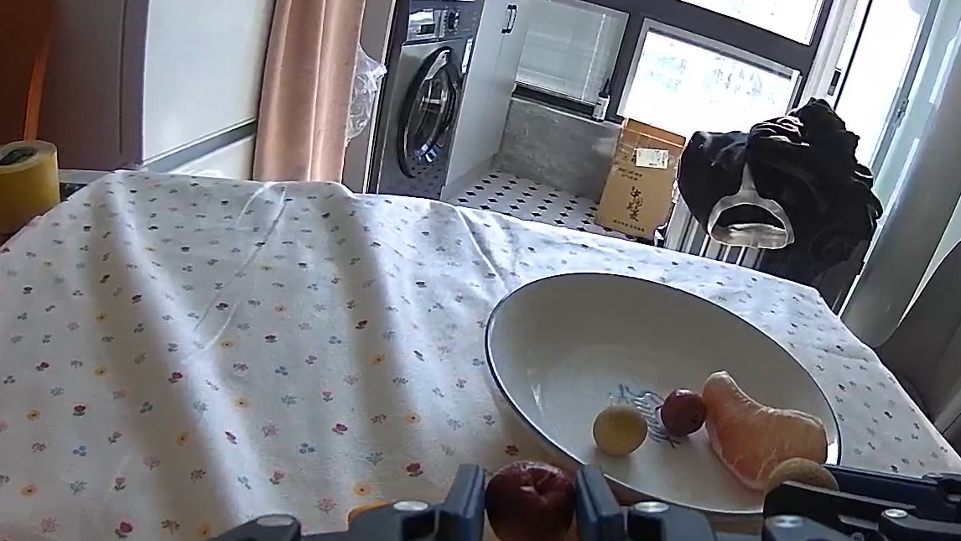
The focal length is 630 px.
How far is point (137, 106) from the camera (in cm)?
77.6
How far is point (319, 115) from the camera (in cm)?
120.2
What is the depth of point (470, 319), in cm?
39.6
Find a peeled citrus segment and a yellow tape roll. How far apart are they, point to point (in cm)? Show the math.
Peeled citrus segment: at (751, 436), depth: about 30.6 cm
Yellow tape roll: at (16, 179), depth: about 33.4 cm
Gap in the image plane: about 52.5 cm
Depth gap = 33.4 - 30.6 = 2.8 cm
Straight-line distance = sqrt(gap in the image plane^2 + depth gap^2) = sqrt(52.5^2 + 2.8^2) = 52.6 cm
